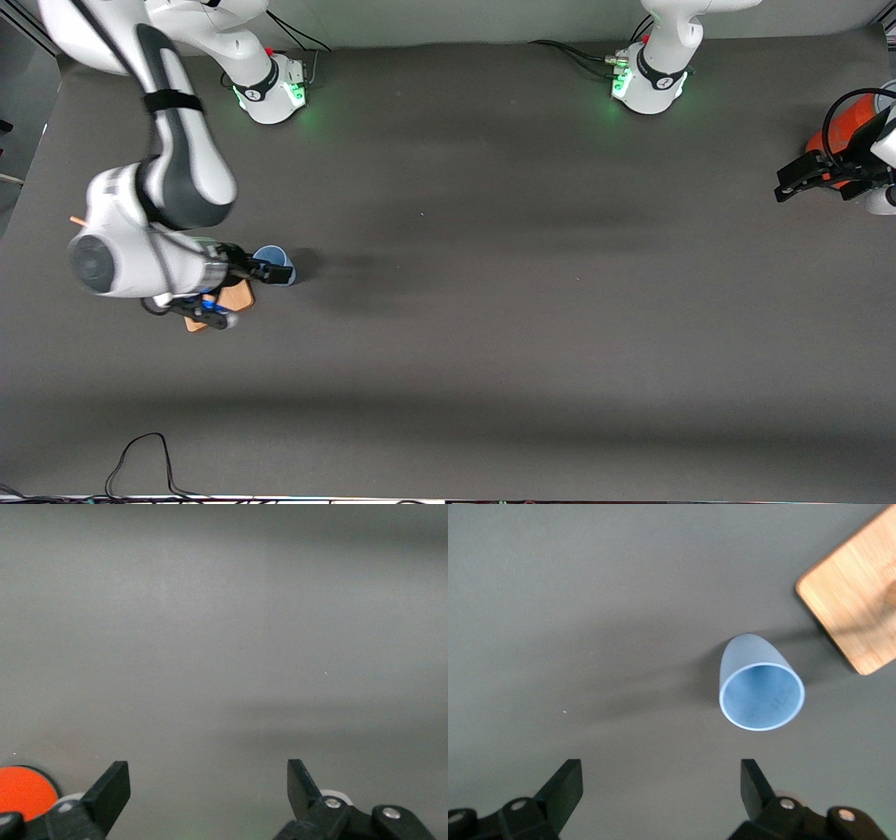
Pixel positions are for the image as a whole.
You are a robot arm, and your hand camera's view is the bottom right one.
Distance (the cup located at 759,682, point 720,658) (mm): 58
depth of point 548,814 (mm): 114
the cup located at 759,682 camera depth (mm): 331
measured depth of point 821,809 (mm): 473
